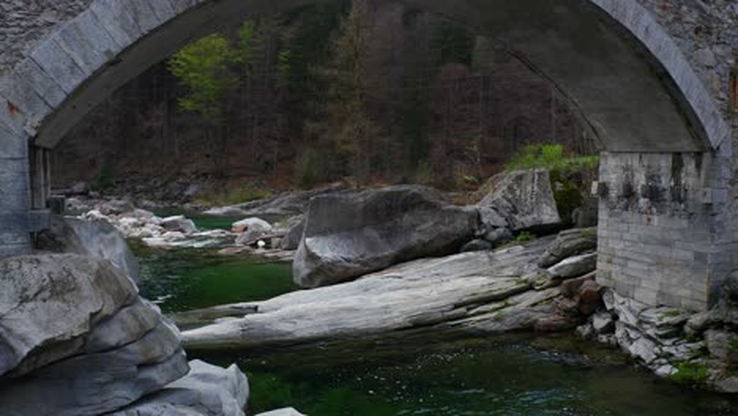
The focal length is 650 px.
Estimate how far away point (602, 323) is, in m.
8.727
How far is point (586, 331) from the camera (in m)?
8.777
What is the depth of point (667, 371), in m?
7.301
